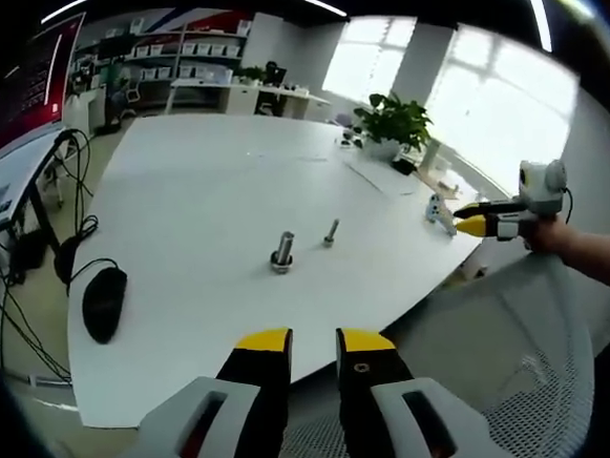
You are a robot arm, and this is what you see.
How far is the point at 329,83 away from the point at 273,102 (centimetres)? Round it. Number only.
129
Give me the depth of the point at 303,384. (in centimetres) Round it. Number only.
22
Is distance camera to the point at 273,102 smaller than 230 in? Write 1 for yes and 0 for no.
1
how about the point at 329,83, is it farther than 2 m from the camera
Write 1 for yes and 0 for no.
1
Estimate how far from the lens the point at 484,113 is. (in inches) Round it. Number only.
70
